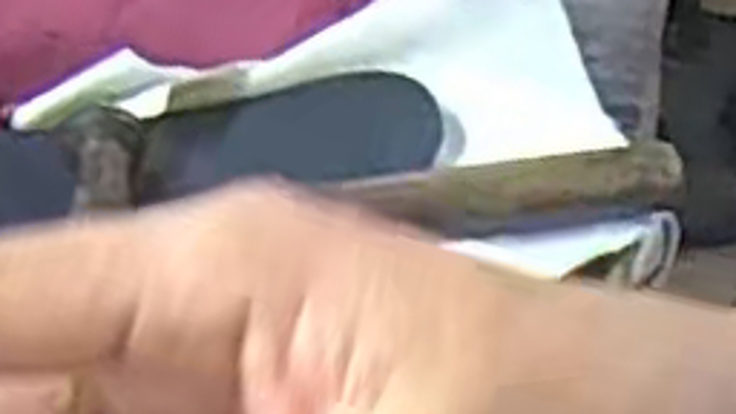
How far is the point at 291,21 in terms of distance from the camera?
60.0 centimetres

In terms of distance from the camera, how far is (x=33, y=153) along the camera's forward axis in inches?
21.81

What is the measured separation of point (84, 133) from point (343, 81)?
0.088 meters

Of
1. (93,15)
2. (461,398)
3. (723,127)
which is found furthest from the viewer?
(723,127)

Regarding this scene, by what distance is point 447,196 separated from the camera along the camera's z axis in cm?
52.8

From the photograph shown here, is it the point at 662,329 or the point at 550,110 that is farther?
the point at 550,110

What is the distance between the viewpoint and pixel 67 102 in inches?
22.77

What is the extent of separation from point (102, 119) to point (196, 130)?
1.36 inches

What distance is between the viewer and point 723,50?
1.780 meters

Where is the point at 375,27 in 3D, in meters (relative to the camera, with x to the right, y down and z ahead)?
(0.002, -0.061, 0.586)

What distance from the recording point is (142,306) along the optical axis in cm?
23.9

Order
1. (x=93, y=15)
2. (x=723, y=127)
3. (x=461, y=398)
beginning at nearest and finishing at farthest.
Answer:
(x=461, y=398)
(x=93, y=15)
(x=723, y=127)

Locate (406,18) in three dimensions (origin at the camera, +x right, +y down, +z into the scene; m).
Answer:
(0.013, -0.065, 0.587)

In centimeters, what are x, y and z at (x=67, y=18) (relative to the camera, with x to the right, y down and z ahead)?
(-10.2, -6.4, 58.4)

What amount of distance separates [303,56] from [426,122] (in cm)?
4.8

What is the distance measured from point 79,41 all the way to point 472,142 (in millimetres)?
138

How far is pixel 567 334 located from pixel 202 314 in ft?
0.165

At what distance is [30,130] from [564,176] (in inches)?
7.17

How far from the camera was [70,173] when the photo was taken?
21.60 inches

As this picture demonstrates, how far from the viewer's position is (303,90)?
577 millimetres

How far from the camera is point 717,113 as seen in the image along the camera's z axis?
1726 mm

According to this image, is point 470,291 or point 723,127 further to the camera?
point 723,127

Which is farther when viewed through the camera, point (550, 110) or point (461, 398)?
point (550, 110)
